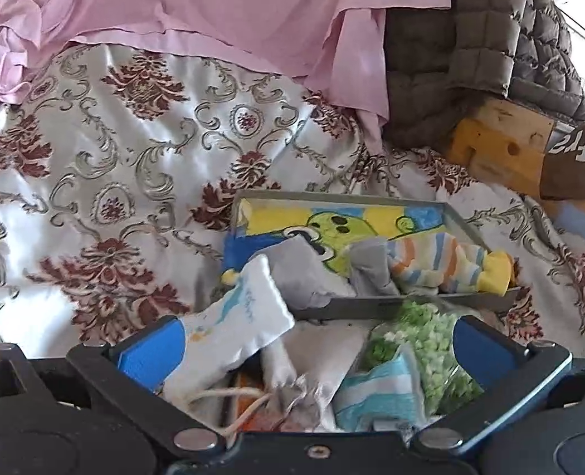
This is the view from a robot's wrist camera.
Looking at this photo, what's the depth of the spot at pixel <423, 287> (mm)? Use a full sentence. The camera depth at the spot at pixel <423, 287> is 480 millimetres.
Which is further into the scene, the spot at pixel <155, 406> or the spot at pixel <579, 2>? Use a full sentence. Between the spot at pixel <155, 406> and the spot at pixel <579, 2>, the more distant from the lens is the spot at pixel <579, 2>.
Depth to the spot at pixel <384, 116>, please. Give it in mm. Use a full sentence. The spot at pixel <384, 116> appears at a camera distance of 883 millimetres.
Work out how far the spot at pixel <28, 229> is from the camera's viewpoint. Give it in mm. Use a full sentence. In camera coordinates, the spot at pixel <28, 229> has a depth of 391 millimetres.
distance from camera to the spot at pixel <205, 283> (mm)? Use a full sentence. The distance between the lens and the spot at pixel <205, 283> is 471 millimetres.
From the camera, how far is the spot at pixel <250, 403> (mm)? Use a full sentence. The estimated depth of the spot at pixel <250, 403> from the camera is 271 millimetres.
